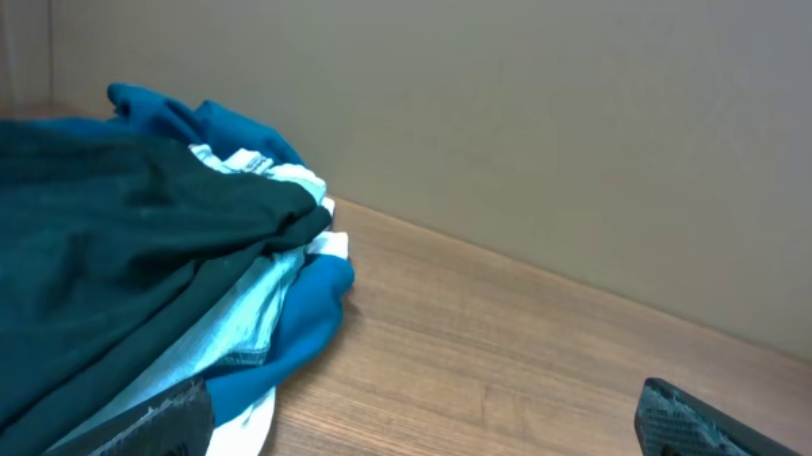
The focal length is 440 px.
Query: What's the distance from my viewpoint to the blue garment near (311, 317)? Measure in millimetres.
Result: 339
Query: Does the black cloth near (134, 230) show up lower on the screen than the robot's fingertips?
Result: no
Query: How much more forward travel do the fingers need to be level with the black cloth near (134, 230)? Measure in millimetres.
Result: 218
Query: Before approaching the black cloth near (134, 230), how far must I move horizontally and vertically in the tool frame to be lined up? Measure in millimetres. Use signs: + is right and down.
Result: (-214, 59)
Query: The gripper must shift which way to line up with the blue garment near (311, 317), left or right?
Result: left
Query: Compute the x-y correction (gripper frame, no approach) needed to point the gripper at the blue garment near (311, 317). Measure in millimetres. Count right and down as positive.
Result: (-89, 127)
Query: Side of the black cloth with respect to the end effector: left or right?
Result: left
